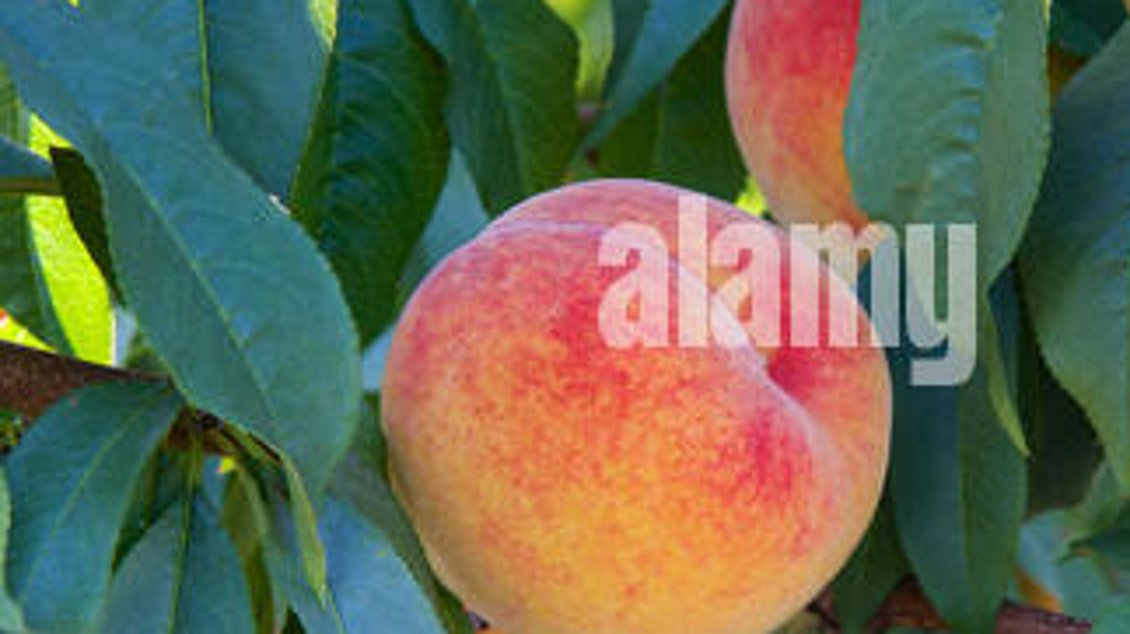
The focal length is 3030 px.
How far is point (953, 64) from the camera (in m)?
0.428
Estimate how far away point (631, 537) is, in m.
0.447
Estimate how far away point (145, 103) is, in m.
0.410
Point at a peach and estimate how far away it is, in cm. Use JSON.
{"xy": [631, 432], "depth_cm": 44.3}
